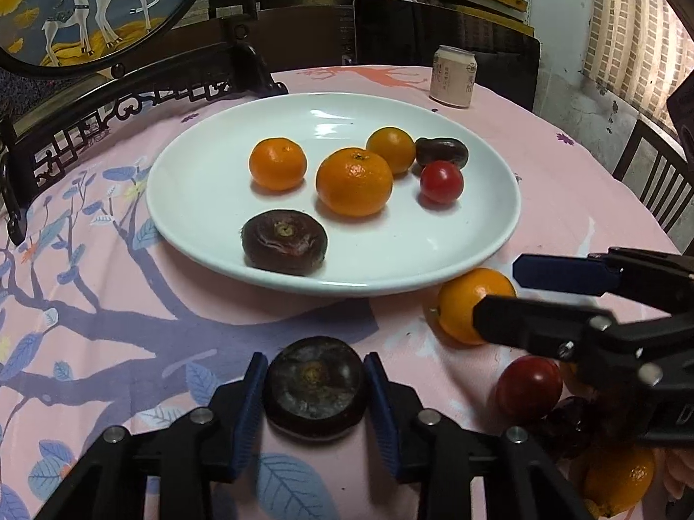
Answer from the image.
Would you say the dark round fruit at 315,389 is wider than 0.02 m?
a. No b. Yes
b.
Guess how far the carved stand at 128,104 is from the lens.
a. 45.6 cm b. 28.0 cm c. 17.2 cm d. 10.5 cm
b.
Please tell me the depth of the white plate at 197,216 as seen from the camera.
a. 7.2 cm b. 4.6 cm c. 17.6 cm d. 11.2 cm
c.
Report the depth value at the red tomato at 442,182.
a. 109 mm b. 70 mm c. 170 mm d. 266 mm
c.
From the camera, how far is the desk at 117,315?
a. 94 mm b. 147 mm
b.
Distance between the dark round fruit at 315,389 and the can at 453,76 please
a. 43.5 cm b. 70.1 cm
a.
